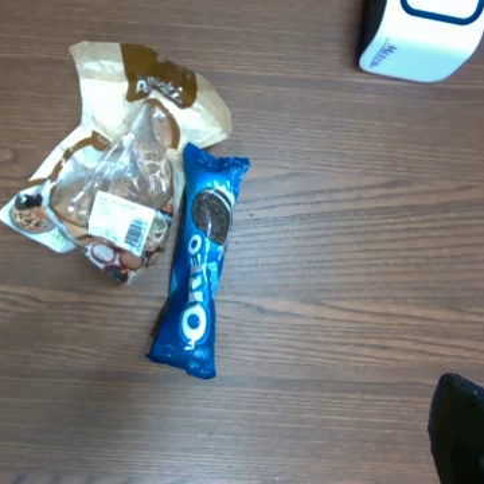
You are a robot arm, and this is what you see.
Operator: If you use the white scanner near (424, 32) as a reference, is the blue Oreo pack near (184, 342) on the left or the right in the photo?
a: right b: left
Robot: b
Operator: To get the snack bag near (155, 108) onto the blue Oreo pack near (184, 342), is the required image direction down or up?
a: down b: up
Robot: a
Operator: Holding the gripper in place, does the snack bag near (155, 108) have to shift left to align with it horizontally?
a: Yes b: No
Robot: b
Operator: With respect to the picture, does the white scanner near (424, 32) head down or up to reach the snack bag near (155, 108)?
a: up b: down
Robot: b
